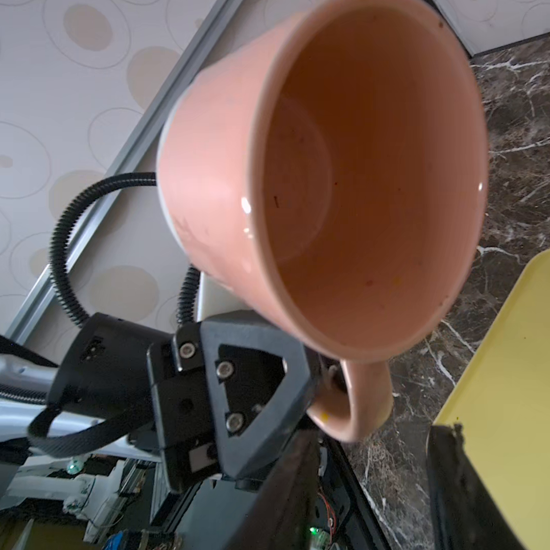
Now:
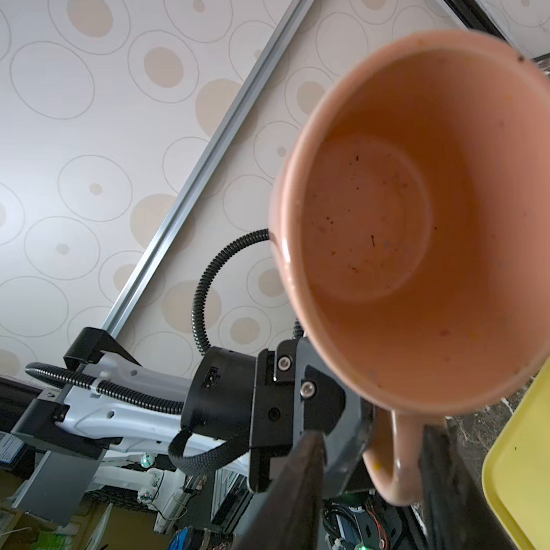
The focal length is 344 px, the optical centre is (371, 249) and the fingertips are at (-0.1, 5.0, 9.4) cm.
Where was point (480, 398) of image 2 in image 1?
[407, 335]
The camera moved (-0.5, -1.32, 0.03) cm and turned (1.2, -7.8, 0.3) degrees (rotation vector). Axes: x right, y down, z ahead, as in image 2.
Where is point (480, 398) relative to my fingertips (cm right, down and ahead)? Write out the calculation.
Match in image 1: (407, 335)
Lens distortion: small
Without the rotation = (407, 335) rotated by (-1.2, 7.8, -0.3) degrees = (456, 345)
Shift in y = 345 - 398 = -53 px
Pixels from centre = 345 - 249 = 96 px
Depth = (focal length * move down - pixels from centre * move ahead) / shift = (344 * (-1.32) - 96 * 0.03) / (-53) = (-454.08 - 2.88) / (-53) = -456.96 / (-53) = 8.6 cm
Right of the camera ~ 2.7 cm
Down from the camera ~ 3.5 cm
From the fingertips = (right, down, depth) - fingertips = (2.7, 3.5, 8.6) - (-0.1, 5.0, 9.4) = (2.8, -1.5, -0.8) cm
Between the fingers? maybe
